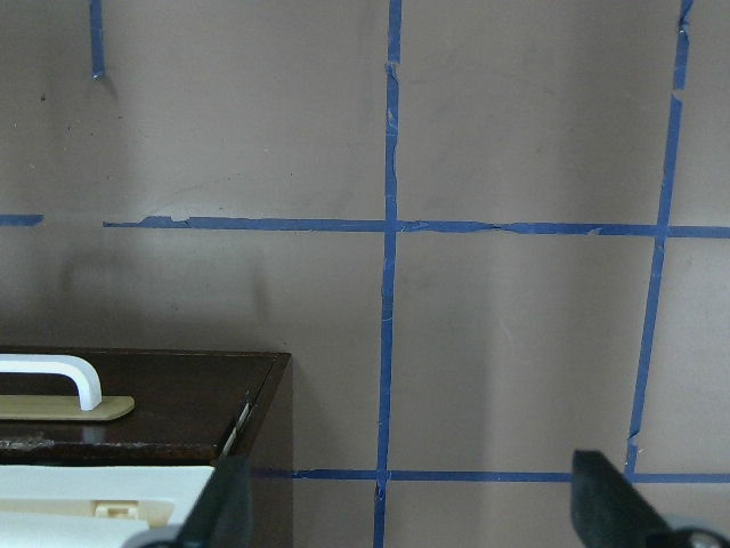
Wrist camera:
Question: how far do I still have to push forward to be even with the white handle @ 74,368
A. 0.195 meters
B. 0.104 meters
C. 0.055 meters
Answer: A. 0.195 meters

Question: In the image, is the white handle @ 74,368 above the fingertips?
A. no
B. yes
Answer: B. yes

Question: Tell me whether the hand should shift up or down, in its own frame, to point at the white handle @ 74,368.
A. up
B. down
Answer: B. down

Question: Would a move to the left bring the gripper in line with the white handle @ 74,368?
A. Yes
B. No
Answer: A. Yes

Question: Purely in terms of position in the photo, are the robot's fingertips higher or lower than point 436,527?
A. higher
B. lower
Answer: A. higher

